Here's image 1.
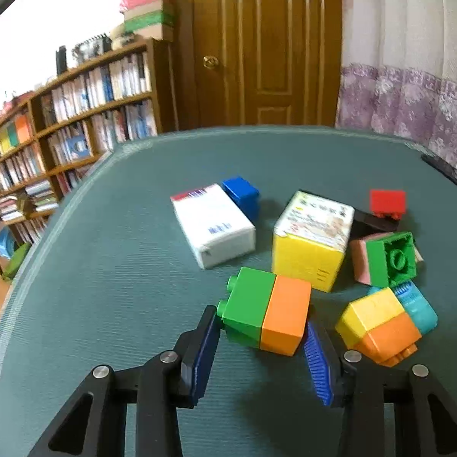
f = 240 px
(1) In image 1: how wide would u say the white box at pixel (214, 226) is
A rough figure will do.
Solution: 2 inches
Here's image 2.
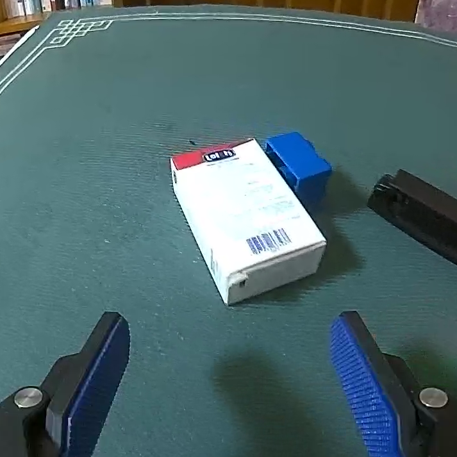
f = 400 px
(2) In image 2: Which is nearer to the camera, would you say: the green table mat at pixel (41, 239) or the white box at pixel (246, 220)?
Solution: The white box
